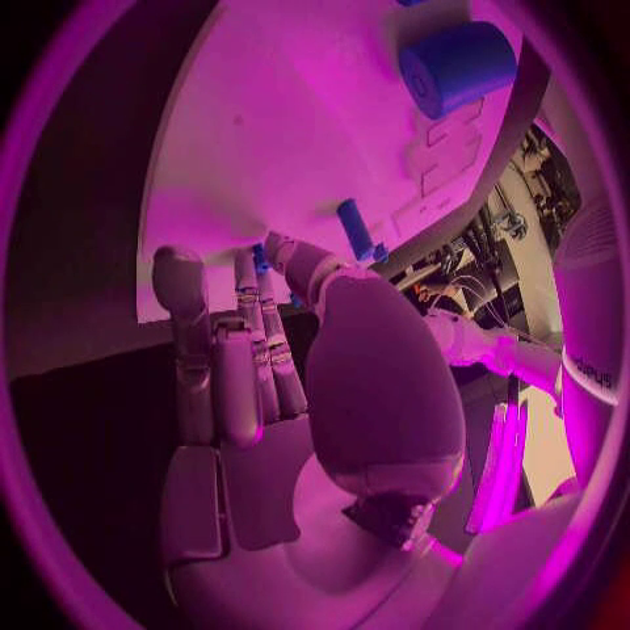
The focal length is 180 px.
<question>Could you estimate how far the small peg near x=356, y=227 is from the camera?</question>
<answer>12.2 centimeters, roughly.</answer>
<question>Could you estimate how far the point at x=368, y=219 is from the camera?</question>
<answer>18.4 centimeters, roughly.</answer>
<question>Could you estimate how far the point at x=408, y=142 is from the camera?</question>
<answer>9.8 centimeters, roughly.</answer>
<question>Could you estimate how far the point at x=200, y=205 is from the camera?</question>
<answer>8.3 centimeters, roughly.</answer>
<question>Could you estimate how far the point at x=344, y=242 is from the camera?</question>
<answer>21.3 centimeters, roughly.</answer>
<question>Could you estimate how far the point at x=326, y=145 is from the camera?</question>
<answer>8.6 centimeters, roughly.</answer>
